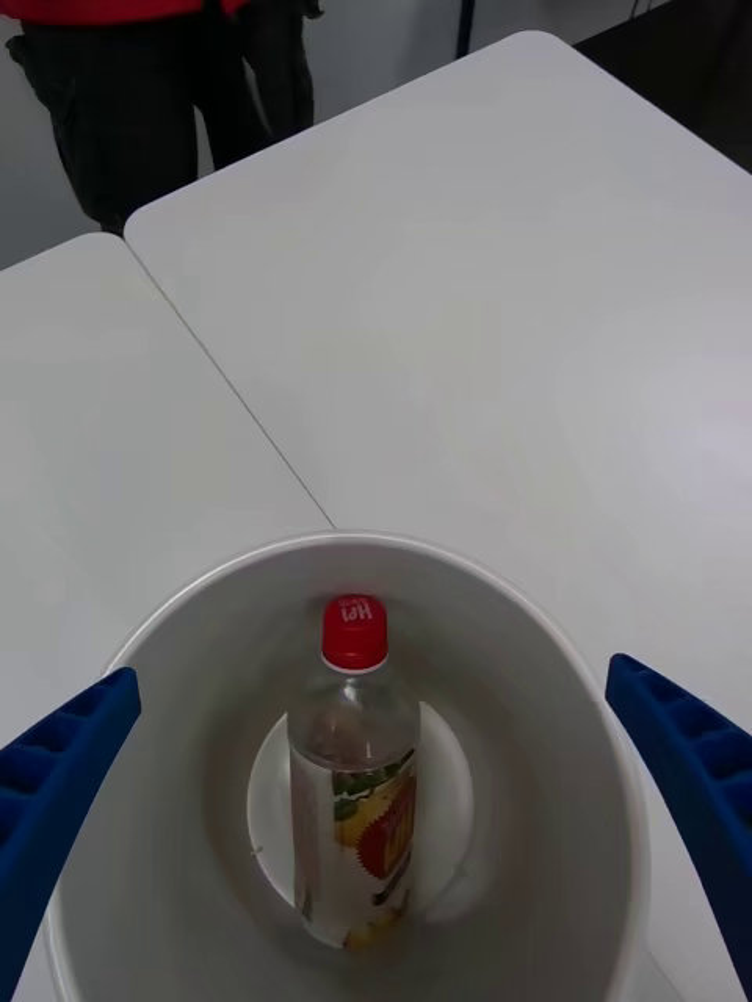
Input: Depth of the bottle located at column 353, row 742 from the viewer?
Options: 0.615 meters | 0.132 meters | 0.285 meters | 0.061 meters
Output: 0.285 meters
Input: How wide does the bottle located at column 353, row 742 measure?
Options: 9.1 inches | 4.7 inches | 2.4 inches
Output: 2.4 inches
